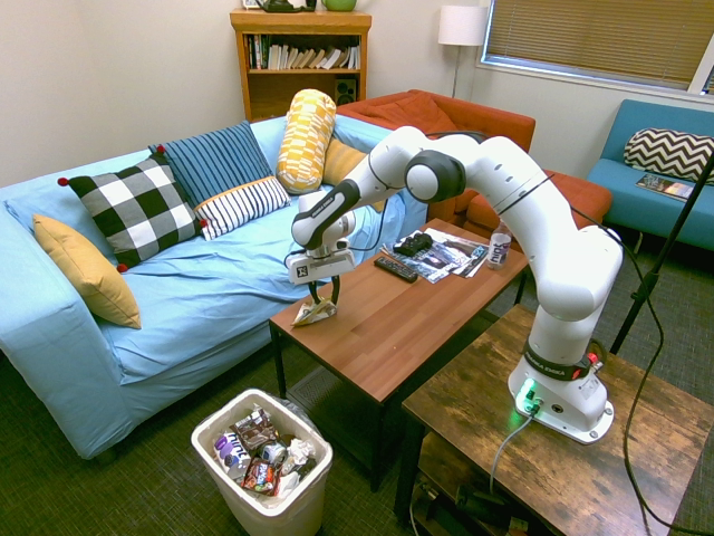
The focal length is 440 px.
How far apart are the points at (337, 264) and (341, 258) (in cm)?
2.1
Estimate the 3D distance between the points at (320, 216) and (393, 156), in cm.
23.5
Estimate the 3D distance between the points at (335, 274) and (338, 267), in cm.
2.2
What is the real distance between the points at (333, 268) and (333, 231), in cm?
19.3
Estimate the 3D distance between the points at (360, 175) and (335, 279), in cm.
41.2
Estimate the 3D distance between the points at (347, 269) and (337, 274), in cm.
3.3
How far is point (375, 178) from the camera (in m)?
0.976
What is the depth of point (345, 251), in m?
1.288
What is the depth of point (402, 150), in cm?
91.4
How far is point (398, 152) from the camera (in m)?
0.920
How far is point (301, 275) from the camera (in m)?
1.269
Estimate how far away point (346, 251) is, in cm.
128.9
